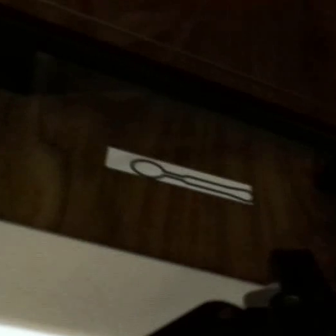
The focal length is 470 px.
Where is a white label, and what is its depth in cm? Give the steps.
Pixel: (179, 174)
Edge pixels: (105, 156), (252, 196)
Size in the image = sqrt((252 - 105)^2 + (196 - 156)^2) = 152 px
Real size: about 7.1 cm
Distance from the camera = focal length * real size / size in the image = 470 * 7.1 / 152 = 22.0 cm
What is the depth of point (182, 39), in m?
0.29
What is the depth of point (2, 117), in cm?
19.8
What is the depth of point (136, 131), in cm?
22.3
